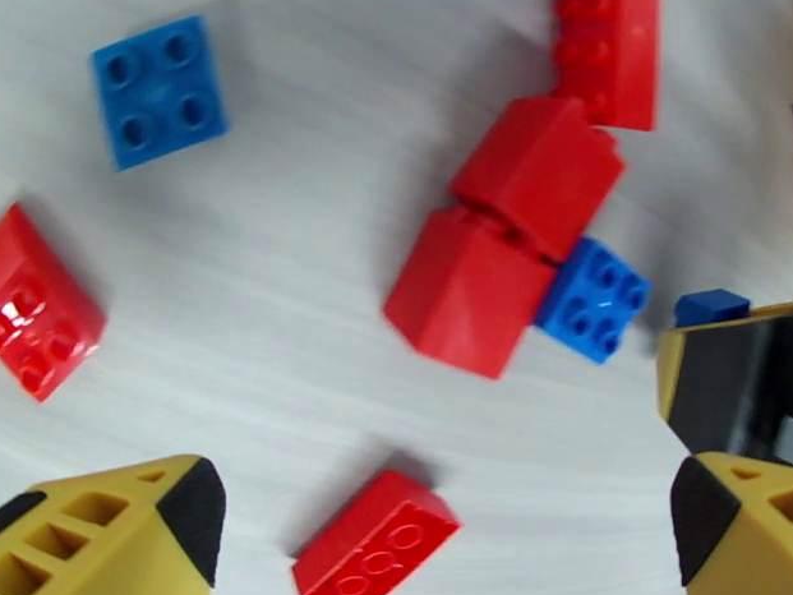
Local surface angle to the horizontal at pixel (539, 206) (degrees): 8 deg
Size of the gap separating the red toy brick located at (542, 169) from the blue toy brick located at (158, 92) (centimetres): 7.1 centimeters
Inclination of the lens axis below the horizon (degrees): 63 deg
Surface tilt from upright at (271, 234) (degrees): 90 deg
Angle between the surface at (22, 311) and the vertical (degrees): 82 deg
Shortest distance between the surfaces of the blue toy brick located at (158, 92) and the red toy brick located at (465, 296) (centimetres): 6.7 centimeters
